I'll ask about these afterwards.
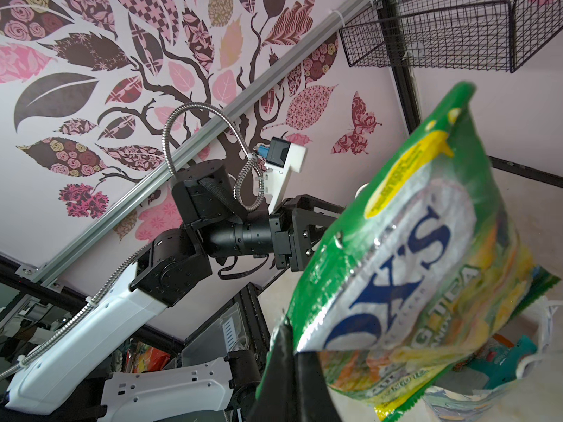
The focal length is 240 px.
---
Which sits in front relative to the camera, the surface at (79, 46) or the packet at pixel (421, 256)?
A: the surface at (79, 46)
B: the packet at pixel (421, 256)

B

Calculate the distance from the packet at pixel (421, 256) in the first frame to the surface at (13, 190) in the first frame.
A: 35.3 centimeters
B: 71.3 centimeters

B

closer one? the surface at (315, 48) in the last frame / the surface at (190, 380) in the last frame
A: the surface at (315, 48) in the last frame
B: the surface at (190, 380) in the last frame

B

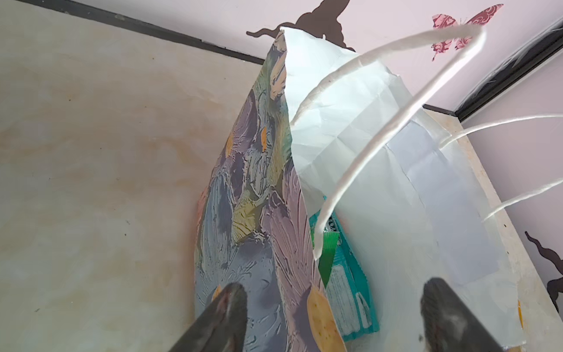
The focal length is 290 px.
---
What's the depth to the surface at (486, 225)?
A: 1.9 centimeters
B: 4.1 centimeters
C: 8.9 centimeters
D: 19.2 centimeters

D

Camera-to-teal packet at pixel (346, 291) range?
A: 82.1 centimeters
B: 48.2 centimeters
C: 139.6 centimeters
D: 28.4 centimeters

D

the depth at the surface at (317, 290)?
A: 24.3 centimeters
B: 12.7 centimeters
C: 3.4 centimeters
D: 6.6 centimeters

B

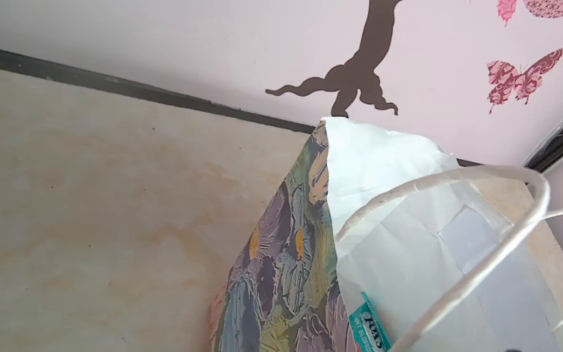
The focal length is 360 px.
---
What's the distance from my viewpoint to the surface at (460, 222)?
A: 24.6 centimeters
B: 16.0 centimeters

A

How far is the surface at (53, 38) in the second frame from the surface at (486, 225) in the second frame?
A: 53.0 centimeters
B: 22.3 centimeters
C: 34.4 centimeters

A

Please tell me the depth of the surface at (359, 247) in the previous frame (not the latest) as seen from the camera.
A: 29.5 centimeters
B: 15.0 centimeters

A

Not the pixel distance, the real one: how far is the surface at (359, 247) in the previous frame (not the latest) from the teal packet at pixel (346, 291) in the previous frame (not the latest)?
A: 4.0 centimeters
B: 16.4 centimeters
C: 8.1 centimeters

A

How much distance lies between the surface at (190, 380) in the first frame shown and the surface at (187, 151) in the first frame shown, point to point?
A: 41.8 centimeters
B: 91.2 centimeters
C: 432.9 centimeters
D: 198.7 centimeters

A

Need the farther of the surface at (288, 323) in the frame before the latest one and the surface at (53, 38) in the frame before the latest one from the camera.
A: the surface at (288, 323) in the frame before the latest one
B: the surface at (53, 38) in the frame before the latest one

B

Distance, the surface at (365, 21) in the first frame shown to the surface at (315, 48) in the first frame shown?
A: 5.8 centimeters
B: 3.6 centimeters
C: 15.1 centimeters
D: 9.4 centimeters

C

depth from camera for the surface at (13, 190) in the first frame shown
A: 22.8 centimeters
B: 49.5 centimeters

B

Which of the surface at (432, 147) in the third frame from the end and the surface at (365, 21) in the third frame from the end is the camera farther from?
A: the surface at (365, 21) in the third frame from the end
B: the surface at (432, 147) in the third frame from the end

A

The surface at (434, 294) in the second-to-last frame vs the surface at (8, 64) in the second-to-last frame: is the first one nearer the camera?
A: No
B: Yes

B

